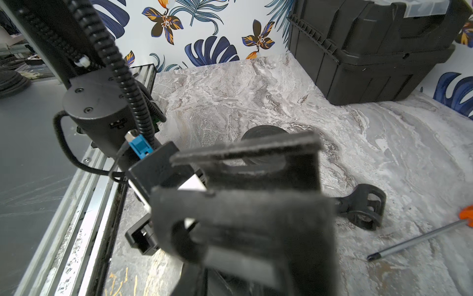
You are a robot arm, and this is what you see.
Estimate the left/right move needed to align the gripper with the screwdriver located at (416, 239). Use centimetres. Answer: 24.2 centimetres to the right
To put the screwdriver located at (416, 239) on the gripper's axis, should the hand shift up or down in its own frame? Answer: down
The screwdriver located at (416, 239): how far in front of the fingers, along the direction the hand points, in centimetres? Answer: 8.1 centimetres
